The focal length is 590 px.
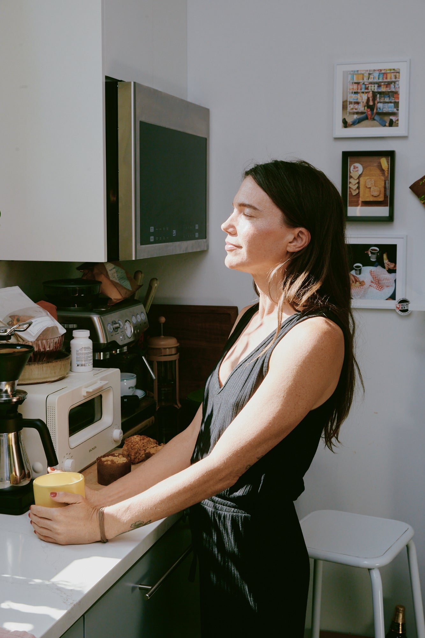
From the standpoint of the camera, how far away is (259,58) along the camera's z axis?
2.24 meters

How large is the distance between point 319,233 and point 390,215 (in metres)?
1.04

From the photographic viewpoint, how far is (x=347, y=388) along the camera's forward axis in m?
1.24

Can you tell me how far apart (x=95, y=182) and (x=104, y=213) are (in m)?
0.09

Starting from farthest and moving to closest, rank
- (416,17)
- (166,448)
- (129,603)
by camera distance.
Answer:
(416,17), (166,448), (129,603)

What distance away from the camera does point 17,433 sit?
131cm

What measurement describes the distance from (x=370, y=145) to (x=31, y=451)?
62.3 inches

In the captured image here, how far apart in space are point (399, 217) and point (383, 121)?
348mm

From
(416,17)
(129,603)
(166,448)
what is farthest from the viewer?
(416,17)

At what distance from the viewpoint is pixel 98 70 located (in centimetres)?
158

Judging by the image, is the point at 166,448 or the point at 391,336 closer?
the point at 166,448

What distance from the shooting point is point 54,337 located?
61.2 inches

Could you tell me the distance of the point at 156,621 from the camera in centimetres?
135

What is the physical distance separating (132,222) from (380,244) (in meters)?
0.98

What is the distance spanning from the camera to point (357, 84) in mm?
2137

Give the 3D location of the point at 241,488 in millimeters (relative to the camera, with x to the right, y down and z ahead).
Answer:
(58, 344, 1199)

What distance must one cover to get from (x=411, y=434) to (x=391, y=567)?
0.54 m

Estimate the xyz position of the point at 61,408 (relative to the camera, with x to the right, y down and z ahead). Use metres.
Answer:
(-0.36, 0.22, 1.42)

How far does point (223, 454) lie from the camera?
1092mm

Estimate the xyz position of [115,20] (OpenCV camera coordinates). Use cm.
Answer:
(-27, -84, 166)

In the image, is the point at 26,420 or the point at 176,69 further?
the point at 176,69

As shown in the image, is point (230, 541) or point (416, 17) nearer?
point (230, 541)

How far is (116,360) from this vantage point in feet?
6.52
